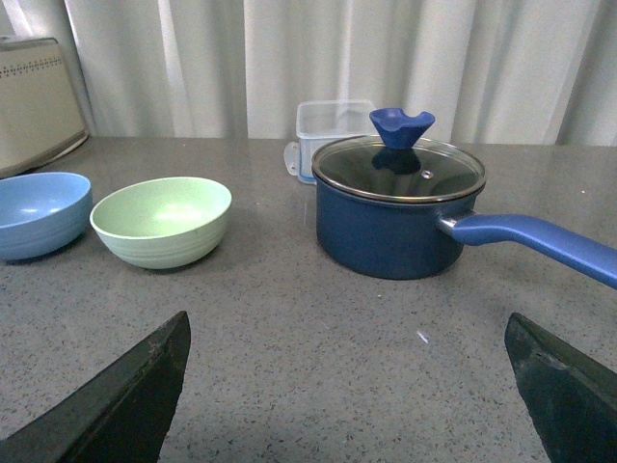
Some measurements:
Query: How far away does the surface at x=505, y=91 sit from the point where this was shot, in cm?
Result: 69.6 cm
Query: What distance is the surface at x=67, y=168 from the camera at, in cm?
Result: 62.9 cm
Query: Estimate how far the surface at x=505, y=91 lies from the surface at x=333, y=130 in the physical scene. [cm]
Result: 32.2 cm
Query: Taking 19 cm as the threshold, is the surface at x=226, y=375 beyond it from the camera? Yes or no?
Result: yes
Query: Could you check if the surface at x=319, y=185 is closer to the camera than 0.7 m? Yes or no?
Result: yes
